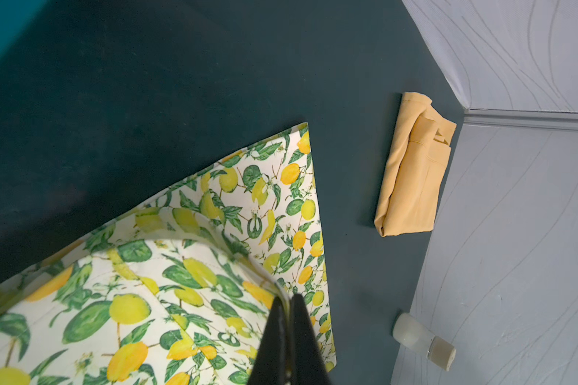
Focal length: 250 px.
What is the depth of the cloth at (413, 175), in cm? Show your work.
True size ≈ 20.2 cm
Edge pixels: (400, 233), (431, 104)
Size in pixels = sqrt((431 - 400)^2 + (233 - 104)^2) = 133 px
Depth = focal length * true size / size in pixels = 250 * 20.2 / 133 = 38.0 cm
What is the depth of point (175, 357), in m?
0.197
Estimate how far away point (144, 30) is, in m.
0.154
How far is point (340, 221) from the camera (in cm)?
33.1
